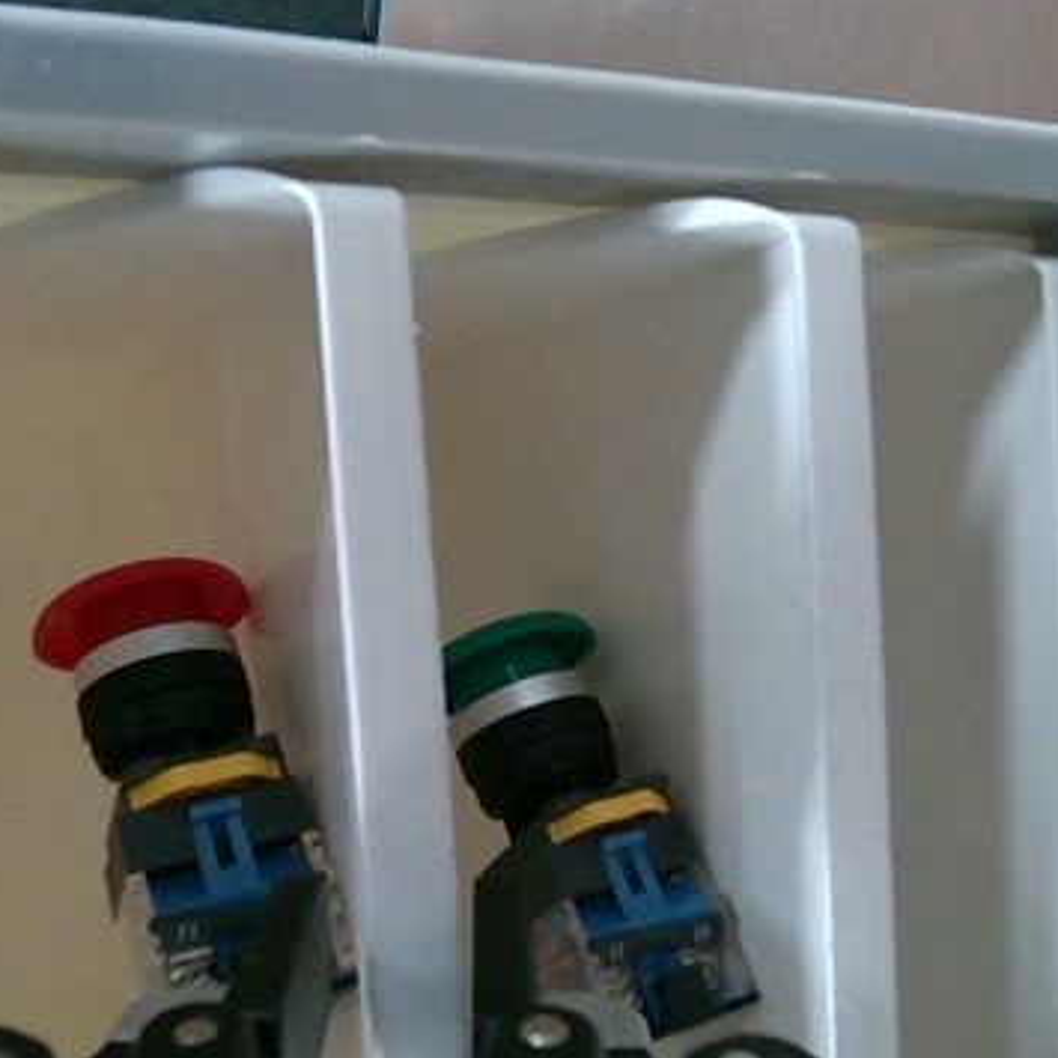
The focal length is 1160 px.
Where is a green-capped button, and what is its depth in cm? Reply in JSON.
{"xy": [537, 642], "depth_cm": 21.6}
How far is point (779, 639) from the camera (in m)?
0.173
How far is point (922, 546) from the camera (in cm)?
21.8
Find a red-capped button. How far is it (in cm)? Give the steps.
Pixel: (114, 603)
Edges: (32, 634), (240, 579)
Apparent span = sqrt((240 - 32)**2 + (634 - 579)**2) = 215 px
True span ~ 3.6 cm
Depth = focal length * true span / apparent span = 1160 * 3.6 / 215 = 19.4 cm
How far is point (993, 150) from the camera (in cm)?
18.3
